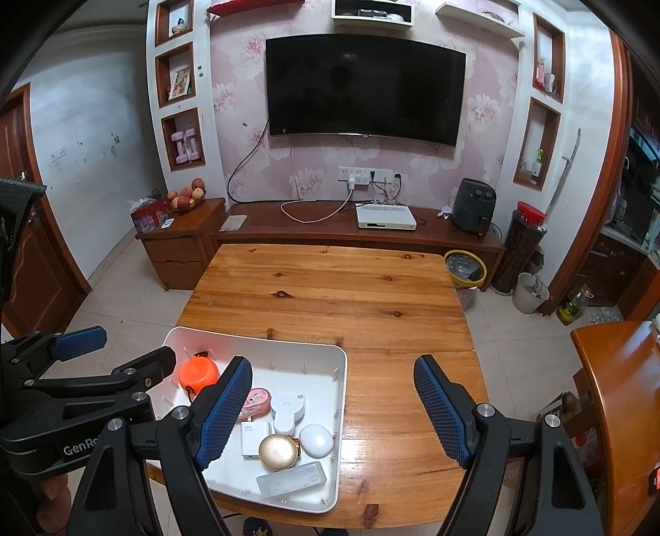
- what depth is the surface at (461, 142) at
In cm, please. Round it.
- Approximately 120 cm
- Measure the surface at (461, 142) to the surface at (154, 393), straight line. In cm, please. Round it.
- Approximately 175 cm
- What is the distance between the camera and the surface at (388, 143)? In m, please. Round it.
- Approximately 1.27 m
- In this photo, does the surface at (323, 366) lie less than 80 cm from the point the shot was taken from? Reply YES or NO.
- YES
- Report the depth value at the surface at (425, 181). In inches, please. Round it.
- Approximately 56 in
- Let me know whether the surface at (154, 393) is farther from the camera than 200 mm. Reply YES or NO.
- YES
